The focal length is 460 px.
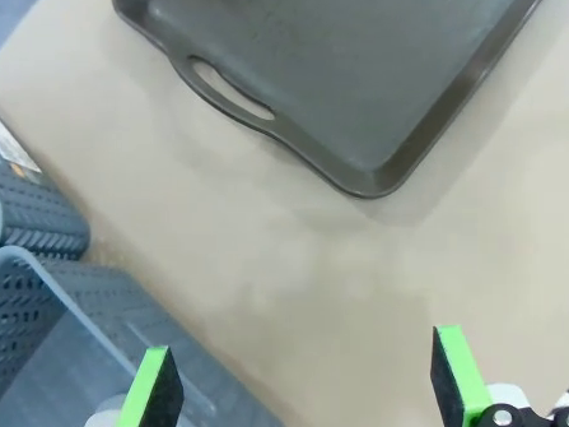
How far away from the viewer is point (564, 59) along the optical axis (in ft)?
1.076

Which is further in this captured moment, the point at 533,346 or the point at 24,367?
the point at 24,367

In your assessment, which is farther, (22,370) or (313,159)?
(22,370)

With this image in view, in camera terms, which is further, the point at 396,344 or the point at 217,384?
the point at 396,344

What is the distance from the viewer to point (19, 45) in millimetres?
385

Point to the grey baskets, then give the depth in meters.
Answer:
(42, 329), 0.335 meters

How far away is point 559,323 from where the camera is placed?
1.028 feet

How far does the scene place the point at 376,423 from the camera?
0.323 meters

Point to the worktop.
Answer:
(360, 289)

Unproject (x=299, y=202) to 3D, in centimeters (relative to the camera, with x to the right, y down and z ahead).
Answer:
(1.1, -0.9, 34.3)

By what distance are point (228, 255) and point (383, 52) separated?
0.197m

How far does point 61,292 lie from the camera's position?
0.725 ft

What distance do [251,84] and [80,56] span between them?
166 millimetres

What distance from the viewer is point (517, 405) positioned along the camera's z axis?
0.311 feet

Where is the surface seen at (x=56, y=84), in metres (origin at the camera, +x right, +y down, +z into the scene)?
(-0.206, -0.118, 0.375)

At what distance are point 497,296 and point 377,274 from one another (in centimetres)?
9.5

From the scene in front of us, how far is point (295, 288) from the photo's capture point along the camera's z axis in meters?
0.339

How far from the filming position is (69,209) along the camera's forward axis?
0.345 m

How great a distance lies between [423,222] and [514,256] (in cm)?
7.8
